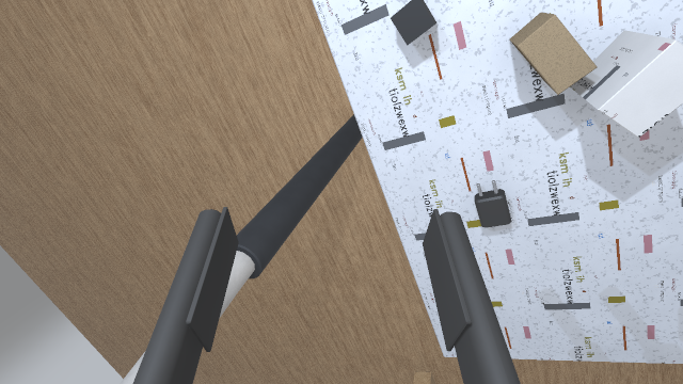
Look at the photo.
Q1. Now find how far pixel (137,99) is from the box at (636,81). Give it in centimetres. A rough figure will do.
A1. Looks like 207 cm.

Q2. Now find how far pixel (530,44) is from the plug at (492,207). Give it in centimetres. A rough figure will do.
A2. Looks like 21 cm.

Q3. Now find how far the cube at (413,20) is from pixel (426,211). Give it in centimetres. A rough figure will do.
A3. Looks like 26 cm.

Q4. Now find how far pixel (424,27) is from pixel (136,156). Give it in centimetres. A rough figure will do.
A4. Looks like 212 cm.

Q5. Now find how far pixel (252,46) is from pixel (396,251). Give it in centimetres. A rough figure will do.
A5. Looks like 120 cm.

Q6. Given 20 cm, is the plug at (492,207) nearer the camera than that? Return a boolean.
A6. False

